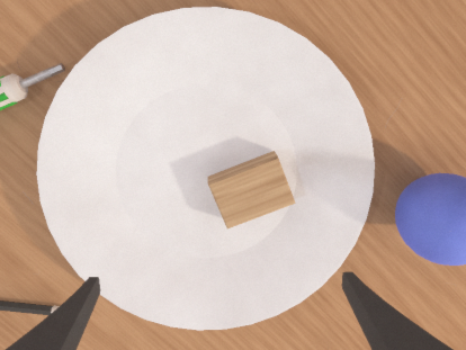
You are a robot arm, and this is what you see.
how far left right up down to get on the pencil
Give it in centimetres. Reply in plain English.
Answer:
Move 17.7 cm left and 12.6 cm down.
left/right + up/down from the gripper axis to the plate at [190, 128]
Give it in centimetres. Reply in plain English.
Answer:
Shift 2.1 cm left and 2.5 cm up.
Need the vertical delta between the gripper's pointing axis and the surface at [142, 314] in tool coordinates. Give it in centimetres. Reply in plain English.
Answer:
Nudge it 12.1 cm down.
